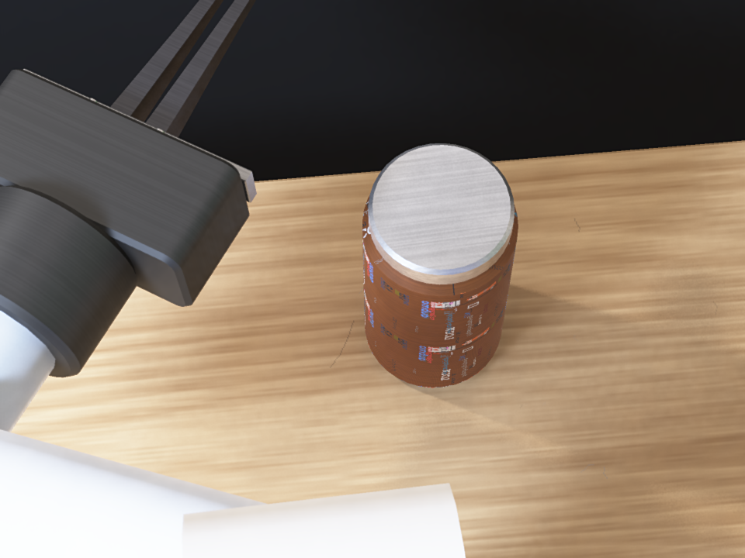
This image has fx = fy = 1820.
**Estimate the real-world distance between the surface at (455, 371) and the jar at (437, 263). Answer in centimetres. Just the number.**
13

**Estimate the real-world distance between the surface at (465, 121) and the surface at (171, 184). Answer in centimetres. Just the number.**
58

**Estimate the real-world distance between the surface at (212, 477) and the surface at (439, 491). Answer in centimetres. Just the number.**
47

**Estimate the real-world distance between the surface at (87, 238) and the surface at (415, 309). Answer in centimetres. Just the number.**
20

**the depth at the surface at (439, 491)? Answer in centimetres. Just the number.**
50

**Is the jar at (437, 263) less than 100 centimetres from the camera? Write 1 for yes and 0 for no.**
1

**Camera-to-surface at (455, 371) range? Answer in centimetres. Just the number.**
96

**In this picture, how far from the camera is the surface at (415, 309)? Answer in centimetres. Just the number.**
88

